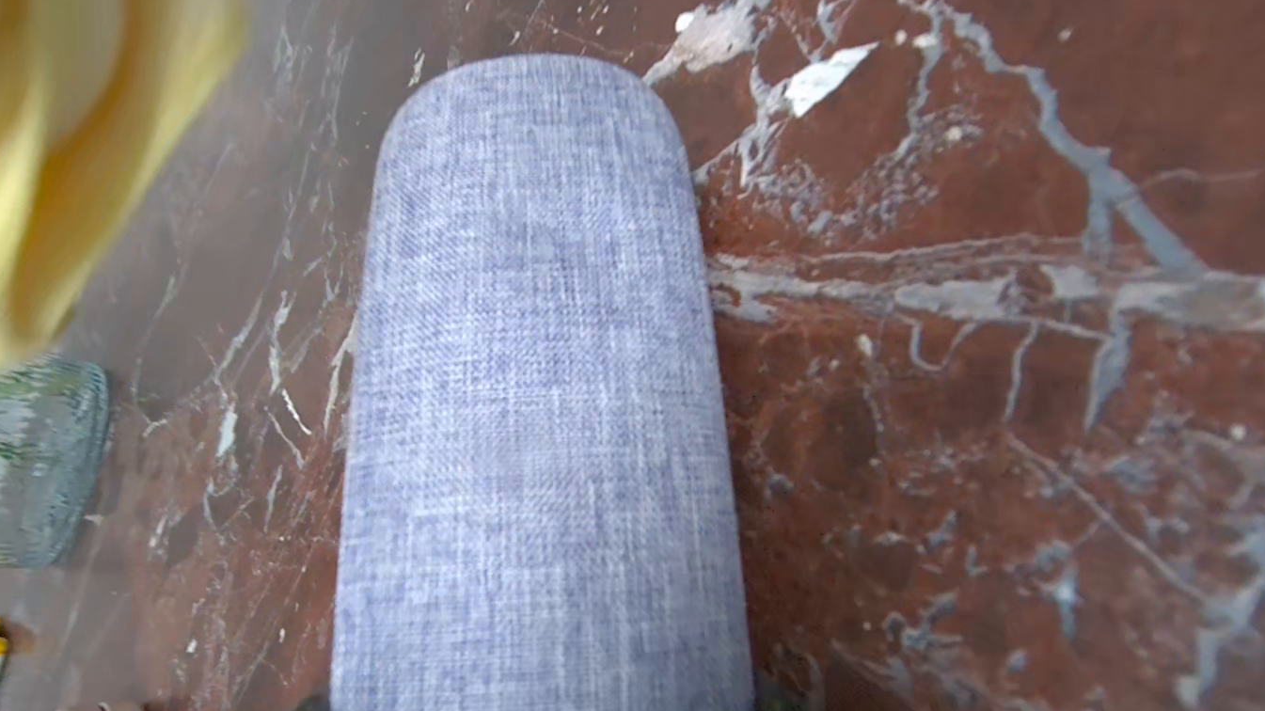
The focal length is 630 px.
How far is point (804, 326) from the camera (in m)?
0.114
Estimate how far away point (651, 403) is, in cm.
9.2
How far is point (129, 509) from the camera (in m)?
0.322
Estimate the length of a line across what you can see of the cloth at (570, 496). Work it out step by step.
Real size ≈ 5.8 cm
Opposite edges: (345, 498), (731, 495)
Size in pixels = √((731 − 345)² + (498 − 495)²) = 386 px
